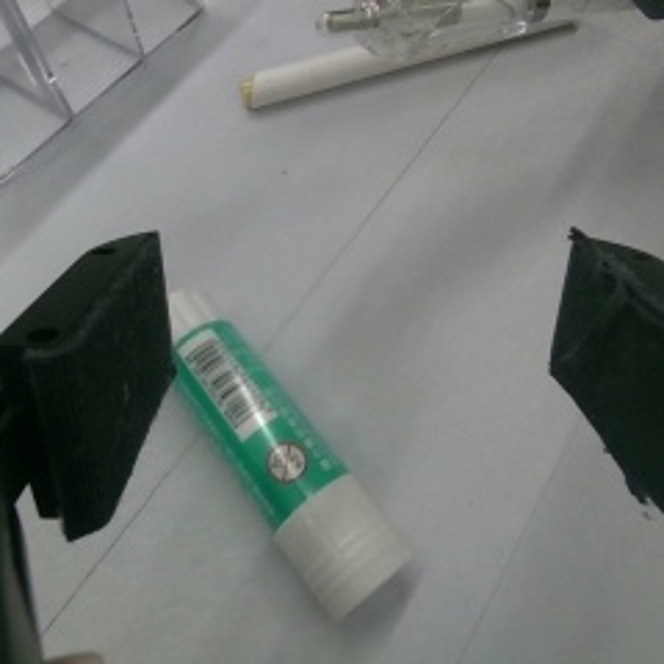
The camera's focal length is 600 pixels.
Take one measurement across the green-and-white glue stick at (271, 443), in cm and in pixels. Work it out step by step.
True span ≈ 2.2 cm
Endpoints: (236, 472), (303, 419)
Span in the image = sqrt((303 - 236)^2 + (472 - 419)^2) = 85 px
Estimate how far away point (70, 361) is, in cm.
7.5
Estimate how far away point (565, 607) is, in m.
0.155
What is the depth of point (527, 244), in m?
0.206
